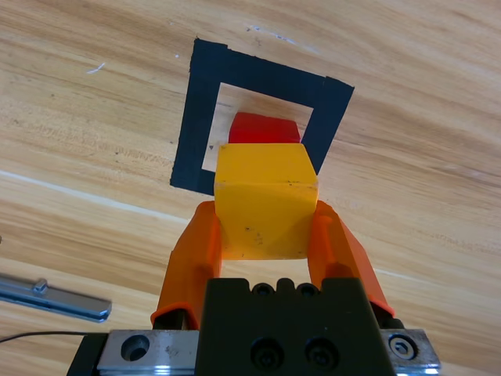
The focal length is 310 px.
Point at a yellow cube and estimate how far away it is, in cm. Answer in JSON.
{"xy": [267, 183], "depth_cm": 12.0}
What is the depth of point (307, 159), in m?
0.133
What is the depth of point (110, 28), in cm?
18.3
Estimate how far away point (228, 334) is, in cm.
6.9
